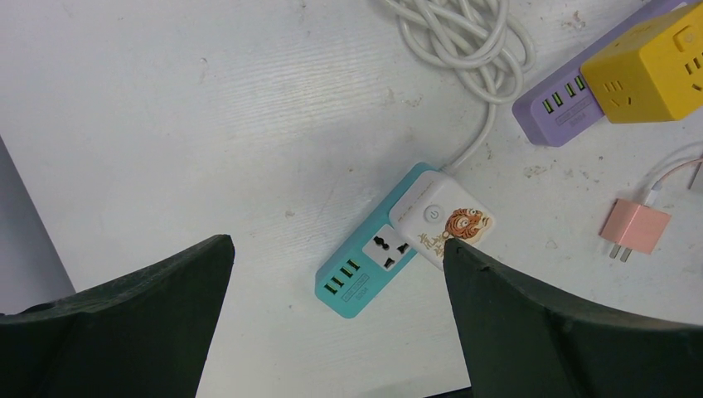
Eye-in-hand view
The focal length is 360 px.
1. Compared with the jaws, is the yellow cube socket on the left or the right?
right
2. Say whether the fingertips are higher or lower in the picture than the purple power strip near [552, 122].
lower
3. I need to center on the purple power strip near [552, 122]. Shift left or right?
right
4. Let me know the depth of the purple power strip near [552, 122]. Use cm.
30.2
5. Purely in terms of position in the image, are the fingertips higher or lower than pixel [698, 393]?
higher
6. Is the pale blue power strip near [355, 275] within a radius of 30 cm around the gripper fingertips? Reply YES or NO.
YES
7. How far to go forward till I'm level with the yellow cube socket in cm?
14.2
